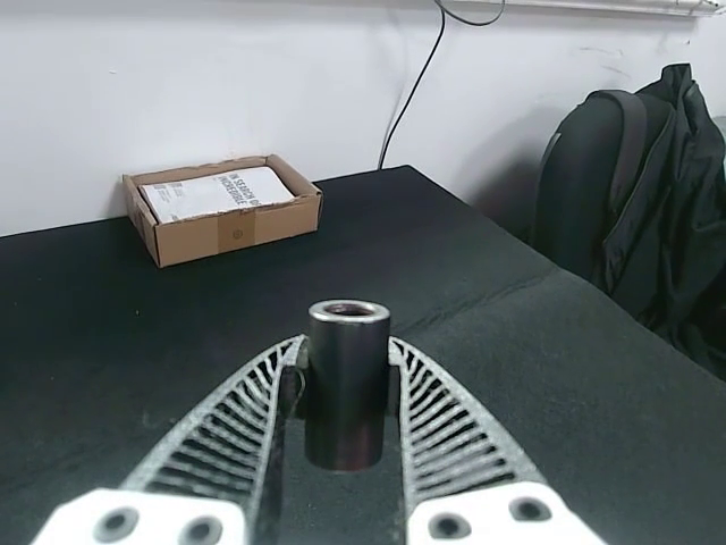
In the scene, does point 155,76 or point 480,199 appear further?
point 480,199

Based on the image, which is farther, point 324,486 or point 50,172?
point 50,172

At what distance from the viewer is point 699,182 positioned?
841mm

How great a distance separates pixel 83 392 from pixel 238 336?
0.12 m

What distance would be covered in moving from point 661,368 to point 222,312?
0.42 meters

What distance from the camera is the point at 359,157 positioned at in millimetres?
722

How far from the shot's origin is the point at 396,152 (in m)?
0.76

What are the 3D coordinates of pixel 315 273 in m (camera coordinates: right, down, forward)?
(-0.063, 0.000, 0.536)

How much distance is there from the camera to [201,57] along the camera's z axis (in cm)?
53.3

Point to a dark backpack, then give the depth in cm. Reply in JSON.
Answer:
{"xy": [641, 193], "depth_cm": 81.2}

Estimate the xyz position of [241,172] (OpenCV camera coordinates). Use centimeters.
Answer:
(-15.8, -11.9, 60.4)

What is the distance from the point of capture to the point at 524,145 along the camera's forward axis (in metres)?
0.92

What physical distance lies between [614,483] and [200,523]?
0.39m

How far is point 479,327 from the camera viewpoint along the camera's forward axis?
0.50 metres

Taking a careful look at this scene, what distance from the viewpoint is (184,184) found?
0.56 meters

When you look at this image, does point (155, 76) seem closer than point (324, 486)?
No

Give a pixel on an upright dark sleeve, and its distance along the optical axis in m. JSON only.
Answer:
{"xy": [348, 380], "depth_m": 0.121}

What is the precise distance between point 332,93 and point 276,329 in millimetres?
332

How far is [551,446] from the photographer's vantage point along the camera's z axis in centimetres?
40.2
